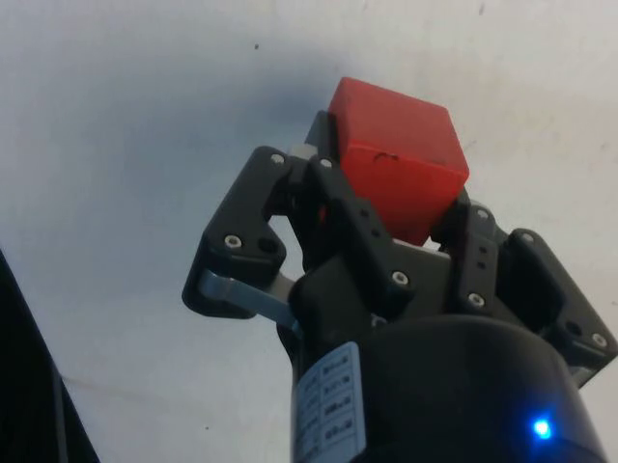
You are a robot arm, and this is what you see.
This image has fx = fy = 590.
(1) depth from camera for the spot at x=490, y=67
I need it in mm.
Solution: approx. 317 mm
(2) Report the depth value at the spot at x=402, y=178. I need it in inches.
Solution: approx. 8 in
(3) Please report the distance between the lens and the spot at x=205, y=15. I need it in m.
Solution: approx. 0.29 m
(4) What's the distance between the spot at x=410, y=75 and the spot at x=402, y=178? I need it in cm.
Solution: approx. 14 cm
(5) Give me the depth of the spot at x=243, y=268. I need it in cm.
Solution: approx. 15 cm
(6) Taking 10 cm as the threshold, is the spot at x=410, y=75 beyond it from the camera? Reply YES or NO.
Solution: YES
